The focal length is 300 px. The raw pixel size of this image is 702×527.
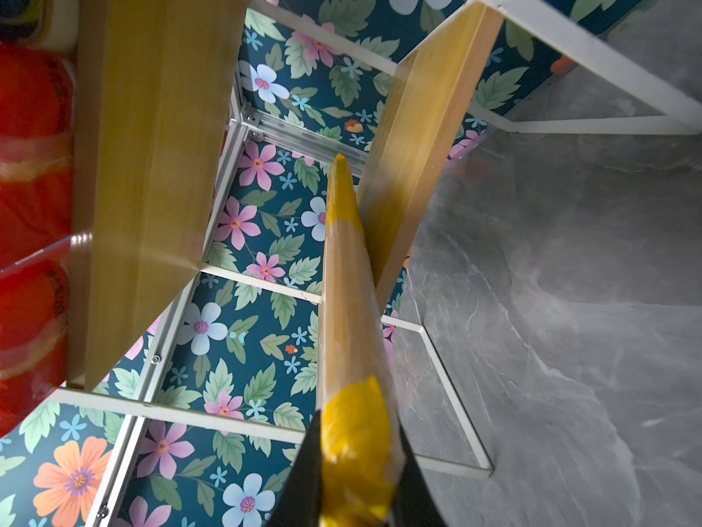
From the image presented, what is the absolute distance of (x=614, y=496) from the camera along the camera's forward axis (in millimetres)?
178

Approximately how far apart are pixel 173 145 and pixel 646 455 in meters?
0.357

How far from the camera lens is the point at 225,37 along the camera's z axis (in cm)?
25.8

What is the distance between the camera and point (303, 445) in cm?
7.5

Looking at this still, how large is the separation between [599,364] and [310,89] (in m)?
0.491

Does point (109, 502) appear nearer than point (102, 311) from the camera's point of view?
No

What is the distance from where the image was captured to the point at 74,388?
0.195 m

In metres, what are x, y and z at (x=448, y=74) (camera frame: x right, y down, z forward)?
(0.055, -0.101, 0.164)

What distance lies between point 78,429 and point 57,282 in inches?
19.21

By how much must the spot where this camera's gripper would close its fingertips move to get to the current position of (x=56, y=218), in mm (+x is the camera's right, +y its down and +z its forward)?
(-147, -69, 52)

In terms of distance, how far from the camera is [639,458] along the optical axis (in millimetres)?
171

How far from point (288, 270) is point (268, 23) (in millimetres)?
377

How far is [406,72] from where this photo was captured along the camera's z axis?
26.5cm

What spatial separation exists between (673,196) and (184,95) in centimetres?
33.7

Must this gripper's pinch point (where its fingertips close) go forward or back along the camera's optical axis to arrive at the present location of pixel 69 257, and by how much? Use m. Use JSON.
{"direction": "forward", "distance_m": 0.068}

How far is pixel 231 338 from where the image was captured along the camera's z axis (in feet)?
1.824

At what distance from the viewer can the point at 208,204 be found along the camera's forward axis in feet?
1.121

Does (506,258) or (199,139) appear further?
(506,258)

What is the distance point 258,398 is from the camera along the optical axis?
1.827 ft

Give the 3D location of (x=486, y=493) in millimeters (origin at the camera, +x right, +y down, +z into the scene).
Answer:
(120, 191, 267)

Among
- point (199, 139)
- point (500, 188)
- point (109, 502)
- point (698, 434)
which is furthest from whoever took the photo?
point (109, 502)

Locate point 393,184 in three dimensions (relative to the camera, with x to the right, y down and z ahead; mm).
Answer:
(32, -54, 213)

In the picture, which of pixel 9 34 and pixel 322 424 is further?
pixel 9 34

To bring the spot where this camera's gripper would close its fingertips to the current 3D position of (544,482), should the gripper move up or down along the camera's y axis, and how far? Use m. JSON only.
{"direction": "down", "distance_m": 0.103}

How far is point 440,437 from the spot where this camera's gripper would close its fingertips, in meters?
0.306

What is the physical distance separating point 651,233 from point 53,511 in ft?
2.620

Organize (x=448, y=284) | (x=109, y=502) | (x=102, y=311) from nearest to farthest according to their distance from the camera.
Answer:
(x=102, y=311) < (x=448, y=284) < (x=109, y=502)
